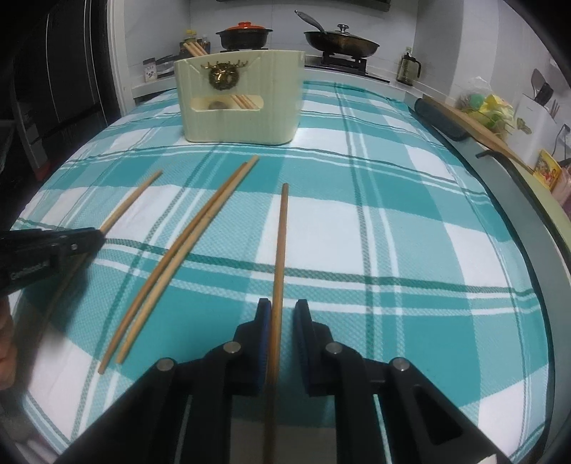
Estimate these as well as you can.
Prompt: How far away does the point at [258, 173] sit from the point where this was shot (cm)?
Response: 21.4 cm.

Prompt: Note to self: check how much farther the point at [257, 222] is from the camera than the point at [334, 347]. [cm]
Response: 9.4 cm.

Prompt: Let me know whether the point at [259, 225] is farther from the camera than 8 cm. Reply YES or NO.
Response: YES.

Prompt: How far is the point at [259, 225] away from the point at [154, 185] (cm)?
Response: 13.4 cm.

Prompt: How far does the camera sit from the point at [405, 247] (cm)?
Response: 16.0 cm.

